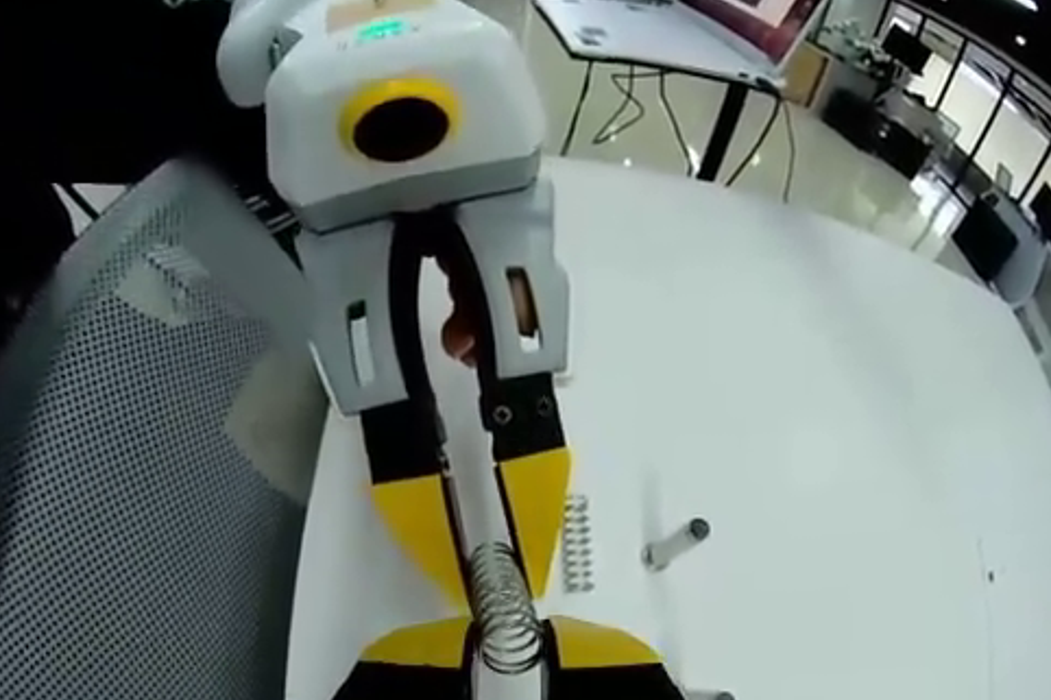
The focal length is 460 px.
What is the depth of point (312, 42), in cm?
6.9
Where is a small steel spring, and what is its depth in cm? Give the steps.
Location: (502, 602)
Opposite edges: (473, 614), (531, 602)
Apparent size = sqrt((531 - 473)**2 + (614 - 602)**2) = 59 px
Real size ~ 1.7 cm
Distance from the camera = focal length * real size / apparent size = 460 * 1.7 / 59 = 13.3 cm
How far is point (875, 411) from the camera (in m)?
0.306
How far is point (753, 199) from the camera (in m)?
0.452
